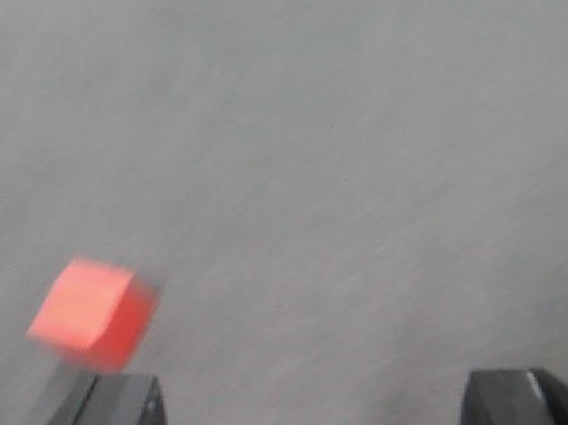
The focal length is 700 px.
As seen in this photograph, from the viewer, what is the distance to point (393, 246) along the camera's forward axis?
14.55 inches

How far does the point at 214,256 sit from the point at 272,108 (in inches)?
4.20

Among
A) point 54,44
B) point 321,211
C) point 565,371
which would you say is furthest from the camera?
point 54,44

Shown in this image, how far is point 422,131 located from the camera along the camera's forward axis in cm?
40.8

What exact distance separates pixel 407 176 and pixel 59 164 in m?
0.21

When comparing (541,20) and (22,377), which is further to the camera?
(541,20)

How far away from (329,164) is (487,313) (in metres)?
0.12

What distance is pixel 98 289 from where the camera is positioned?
345 millimetres

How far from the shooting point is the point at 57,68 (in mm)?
481

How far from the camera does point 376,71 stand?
43.8cm

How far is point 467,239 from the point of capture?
36.5 centimetres

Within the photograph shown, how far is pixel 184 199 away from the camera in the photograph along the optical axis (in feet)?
1.33

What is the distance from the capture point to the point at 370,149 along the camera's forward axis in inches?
15.98

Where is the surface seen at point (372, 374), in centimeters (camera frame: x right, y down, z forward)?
(4.2, 7.8, 33.4)

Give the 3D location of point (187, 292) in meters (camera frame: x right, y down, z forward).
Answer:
(-0.051, 0.042, 0.374)

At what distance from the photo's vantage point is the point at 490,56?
431 mm

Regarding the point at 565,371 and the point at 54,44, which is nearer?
the point at 565,371

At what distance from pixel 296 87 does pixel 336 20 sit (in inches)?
2.43

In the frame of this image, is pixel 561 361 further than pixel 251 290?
No

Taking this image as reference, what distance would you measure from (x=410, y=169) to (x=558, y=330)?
118mm

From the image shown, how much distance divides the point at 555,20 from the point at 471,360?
234 mm

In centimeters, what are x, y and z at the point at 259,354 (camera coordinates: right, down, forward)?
(-1.2, 7.1, 34.8)

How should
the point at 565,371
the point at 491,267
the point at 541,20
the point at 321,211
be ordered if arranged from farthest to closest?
the point at 541,20
the point at 321,211
the point at 491,267
the point at 565,371
